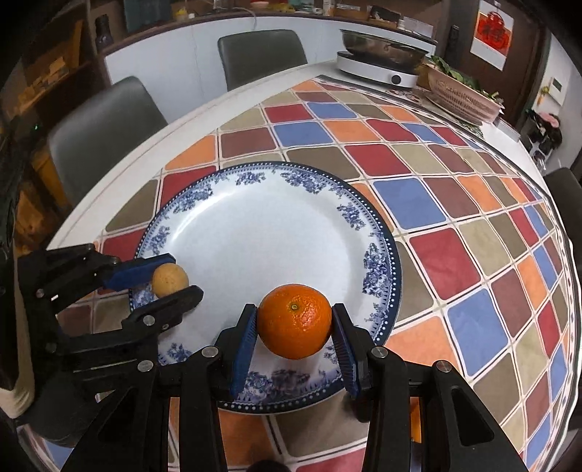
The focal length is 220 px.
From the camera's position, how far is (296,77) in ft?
1.45

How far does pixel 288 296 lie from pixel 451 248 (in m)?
0.18

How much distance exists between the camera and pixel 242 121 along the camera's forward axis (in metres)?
0.30

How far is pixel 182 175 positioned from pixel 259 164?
0.320ft

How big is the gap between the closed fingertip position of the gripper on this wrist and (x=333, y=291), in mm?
41

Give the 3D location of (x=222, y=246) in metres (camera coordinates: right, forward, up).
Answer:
(-0.060, 0.178, 0.003)

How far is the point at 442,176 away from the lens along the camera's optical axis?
0.802 feet

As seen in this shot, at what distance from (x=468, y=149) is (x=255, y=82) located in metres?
0.49

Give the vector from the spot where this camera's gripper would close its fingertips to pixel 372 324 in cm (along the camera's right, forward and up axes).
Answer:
(5.1, 0.9, -1.3)

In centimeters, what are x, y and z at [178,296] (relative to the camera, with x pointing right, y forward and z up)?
(-7.3, 12.5, -2.9)

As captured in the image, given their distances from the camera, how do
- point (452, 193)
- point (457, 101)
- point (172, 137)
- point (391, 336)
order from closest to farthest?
point (391, 336)
point (452, 193)
point (172, 137)
point (457, 101)

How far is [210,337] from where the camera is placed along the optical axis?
0.458 ft

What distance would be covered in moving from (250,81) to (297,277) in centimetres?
70.7

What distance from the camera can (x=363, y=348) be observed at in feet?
0.27

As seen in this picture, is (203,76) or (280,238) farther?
(203,76)

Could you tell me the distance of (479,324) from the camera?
5.65 inches

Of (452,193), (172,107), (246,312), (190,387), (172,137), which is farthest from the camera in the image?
(172,107)

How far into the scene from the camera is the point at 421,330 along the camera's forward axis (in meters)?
0.14

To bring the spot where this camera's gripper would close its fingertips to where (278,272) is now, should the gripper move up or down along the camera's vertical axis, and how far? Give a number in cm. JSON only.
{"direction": "up", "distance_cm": 2.0}

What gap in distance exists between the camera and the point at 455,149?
0.965ft

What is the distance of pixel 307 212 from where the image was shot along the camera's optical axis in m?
0.20

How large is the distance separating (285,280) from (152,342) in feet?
0.33

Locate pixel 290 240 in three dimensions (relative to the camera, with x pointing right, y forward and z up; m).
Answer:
(-0.004, 0.182, 0.008)

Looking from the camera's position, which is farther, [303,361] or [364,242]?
[364,242]

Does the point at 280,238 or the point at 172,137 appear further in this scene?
the point at 172,137

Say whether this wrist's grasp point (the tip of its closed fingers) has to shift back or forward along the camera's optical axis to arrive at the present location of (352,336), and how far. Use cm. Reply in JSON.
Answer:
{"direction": "back", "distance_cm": 3.8}

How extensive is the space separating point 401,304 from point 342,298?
0.163ft
